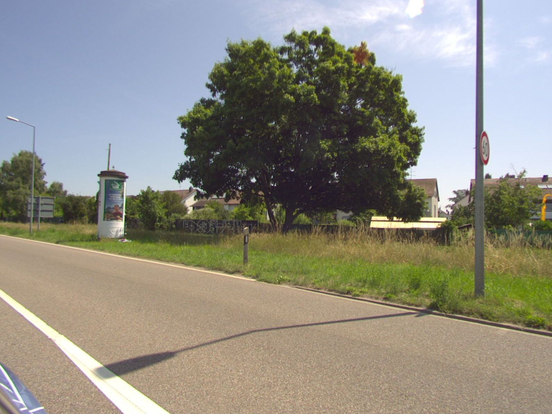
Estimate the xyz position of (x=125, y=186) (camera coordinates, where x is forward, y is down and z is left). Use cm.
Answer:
(2147, -120, 920)

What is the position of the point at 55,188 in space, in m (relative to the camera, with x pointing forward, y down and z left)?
(73.56, -3.87, 46.05)

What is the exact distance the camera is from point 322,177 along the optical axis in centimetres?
2348

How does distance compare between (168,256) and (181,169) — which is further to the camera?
(181,169)

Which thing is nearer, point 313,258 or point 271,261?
point 271,261

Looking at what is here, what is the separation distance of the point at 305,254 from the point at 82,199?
4852 centimetres

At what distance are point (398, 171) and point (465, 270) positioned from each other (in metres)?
12.3

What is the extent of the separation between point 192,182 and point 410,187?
16.4 m

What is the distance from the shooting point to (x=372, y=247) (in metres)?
10.6

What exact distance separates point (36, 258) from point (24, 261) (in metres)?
0.74

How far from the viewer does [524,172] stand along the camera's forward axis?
21455mm

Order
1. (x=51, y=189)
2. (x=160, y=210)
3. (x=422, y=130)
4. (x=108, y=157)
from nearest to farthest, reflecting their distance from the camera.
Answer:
1. (x=422, y=130)
2. (x=160, y=210)
3. (x=108, y=157)
4. (x=51, y=189)

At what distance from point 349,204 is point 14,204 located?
2744 inches

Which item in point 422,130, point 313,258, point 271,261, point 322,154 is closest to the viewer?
point 271,261

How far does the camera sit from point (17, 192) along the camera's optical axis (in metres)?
68.7

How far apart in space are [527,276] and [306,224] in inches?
1001

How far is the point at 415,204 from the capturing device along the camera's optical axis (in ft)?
85.4

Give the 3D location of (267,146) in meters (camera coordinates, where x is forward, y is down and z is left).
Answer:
(21.22, -3.59, 0.52)

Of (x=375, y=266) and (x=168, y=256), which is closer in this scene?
(x=375, y=266)

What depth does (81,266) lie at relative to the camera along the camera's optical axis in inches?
424

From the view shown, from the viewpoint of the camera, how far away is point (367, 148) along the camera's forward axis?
61.7 ft

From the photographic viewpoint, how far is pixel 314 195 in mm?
29087

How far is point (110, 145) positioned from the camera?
143ft
